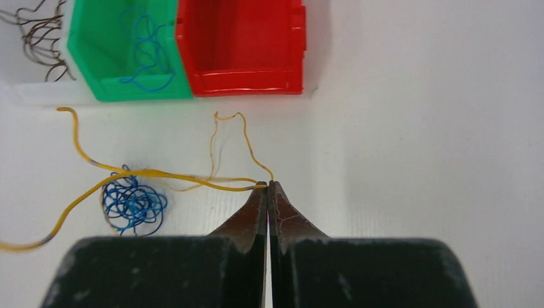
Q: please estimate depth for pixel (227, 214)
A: 30.2 cm
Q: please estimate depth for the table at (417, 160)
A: 27.8 cm
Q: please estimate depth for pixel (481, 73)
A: 28.2 cm
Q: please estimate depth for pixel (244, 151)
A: 31.2 cm
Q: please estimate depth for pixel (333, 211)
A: 28.3 cm
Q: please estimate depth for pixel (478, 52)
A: 28.7 cm
